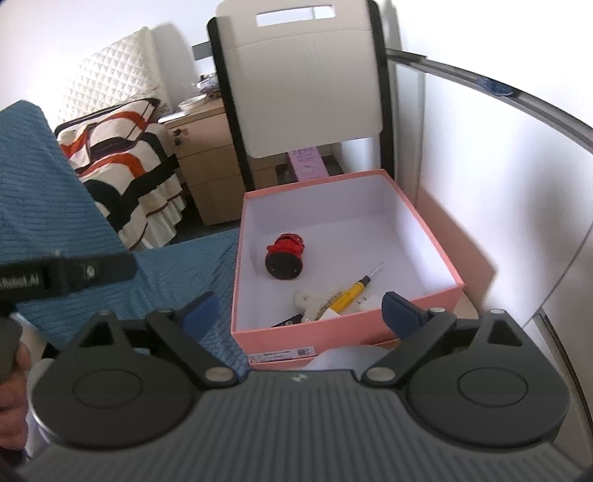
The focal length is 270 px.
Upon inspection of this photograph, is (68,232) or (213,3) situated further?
(213,3)

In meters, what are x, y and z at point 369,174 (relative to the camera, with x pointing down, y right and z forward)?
(-0.121, 0.143, 0.563)

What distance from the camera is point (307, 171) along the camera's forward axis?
1.366 meters

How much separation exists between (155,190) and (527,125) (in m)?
1.095

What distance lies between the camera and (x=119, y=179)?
740 millimetres

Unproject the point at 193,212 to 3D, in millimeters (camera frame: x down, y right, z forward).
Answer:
(-100, -577, 1375)

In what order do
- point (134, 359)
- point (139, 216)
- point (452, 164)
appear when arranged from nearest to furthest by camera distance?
point (134, 359), point (452, 164), point (139, 216)

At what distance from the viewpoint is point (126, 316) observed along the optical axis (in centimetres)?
49.3

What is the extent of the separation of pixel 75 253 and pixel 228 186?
0.796 meters

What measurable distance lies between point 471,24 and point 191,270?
68.0cm

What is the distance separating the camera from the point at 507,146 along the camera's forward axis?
251 mm

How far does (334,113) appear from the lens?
1.691ft

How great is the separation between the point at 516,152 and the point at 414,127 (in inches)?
9.95

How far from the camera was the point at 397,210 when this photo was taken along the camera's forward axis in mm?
509

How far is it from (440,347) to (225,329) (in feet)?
1.414

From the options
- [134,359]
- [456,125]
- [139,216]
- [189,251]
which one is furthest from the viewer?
[139,216]

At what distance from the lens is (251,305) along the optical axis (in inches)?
16.70

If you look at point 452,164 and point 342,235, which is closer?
point 452,164

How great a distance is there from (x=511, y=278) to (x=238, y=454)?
0.394m

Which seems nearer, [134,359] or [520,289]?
[134,359]

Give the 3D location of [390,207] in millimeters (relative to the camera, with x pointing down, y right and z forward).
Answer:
(-50, 183, 550)

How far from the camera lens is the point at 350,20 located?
1.337 feet

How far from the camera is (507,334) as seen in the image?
0.066 m
